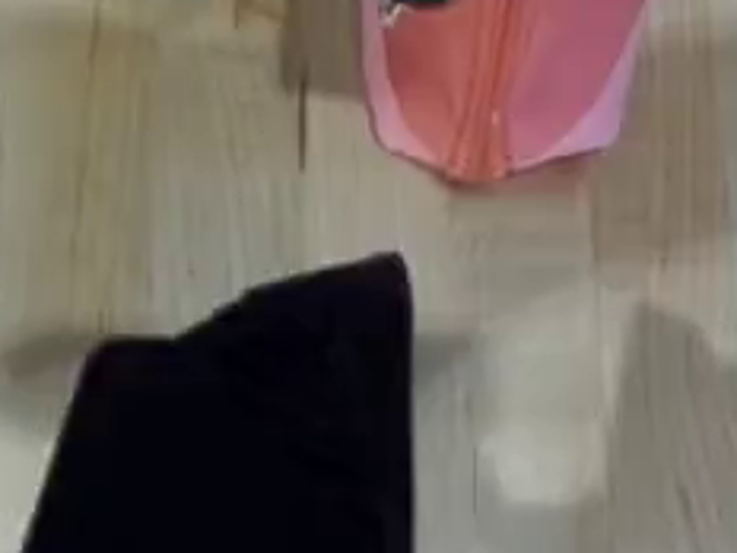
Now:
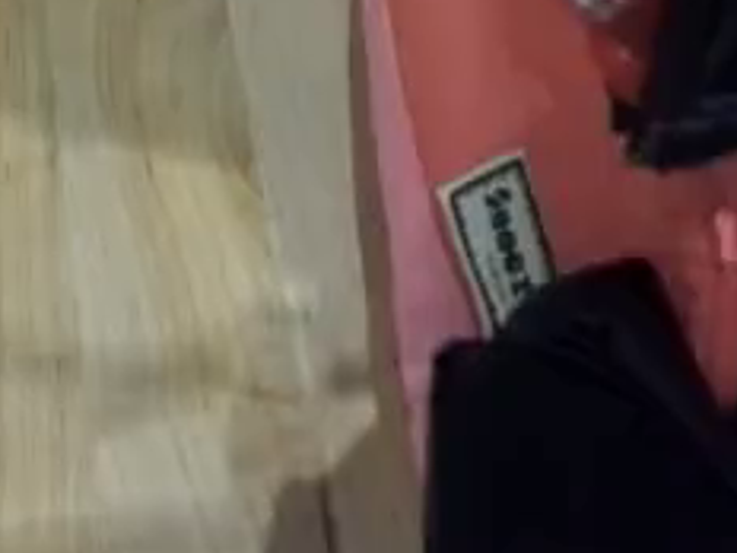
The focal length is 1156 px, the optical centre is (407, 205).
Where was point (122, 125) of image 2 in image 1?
out of view
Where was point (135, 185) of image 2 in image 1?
out of view
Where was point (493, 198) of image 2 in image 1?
out of view
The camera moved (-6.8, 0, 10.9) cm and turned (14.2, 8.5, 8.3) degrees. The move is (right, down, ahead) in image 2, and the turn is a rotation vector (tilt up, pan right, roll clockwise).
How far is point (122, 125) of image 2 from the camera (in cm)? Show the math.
Match in image 1: out of view, so can't triangulate
Depth by eye ≈ 28.0 cm
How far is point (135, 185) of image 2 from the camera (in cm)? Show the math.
Match in image 1: out of view, so can't triangulate
Depth by eye ≈ 27.3 cm
